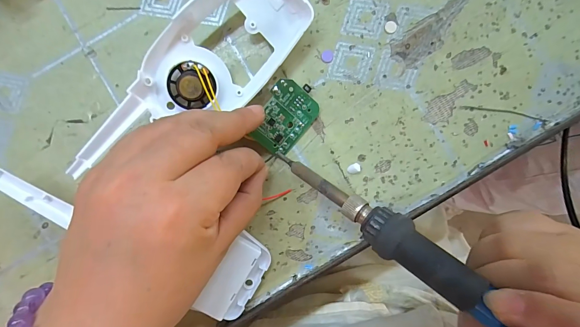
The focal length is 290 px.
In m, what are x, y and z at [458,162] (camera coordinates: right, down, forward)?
(0.107, -0.001, 0.183)

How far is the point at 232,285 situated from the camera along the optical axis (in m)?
0.17

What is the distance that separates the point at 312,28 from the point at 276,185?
105 mm

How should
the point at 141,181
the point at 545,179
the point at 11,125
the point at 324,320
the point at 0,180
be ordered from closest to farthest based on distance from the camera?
the point at 141,181 < the point at 0,180 < the point at 11,125 < the point at 324,320 < the point at 545,179

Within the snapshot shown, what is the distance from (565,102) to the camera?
0.18 metres

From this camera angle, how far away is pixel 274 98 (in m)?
0.17

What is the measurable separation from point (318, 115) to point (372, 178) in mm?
54

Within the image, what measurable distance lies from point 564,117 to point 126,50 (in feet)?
0.94

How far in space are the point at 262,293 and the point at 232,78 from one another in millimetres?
139

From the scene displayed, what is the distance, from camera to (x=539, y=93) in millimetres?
185

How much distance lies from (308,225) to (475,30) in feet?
0.54

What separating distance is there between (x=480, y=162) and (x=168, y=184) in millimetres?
185

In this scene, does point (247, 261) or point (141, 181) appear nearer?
point (141, 181)

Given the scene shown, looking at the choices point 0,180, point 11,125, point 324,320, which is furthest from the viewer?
point 324,320

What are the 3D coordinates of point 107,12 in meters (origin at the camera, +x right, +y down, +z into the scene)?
(-0.119, -0.099, 0.187)

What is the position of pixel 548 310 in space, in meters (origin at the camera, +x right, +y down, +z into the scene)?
(0.086, 0.049, 0.095)

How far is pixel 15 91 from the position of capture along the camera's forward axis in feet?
0.61

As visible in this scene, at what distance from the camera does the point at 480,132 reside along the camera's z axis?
0.18 metres

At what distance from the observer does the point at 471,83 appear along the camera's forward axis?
0.19 m

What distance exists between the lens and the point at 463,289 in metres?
0.12

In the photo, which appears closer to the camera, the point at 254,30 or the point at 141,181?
the point at 141,181

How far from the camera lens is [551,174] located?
1.521 feet

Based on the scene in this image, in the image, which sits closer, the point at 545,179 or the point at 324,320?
the point at 324,320
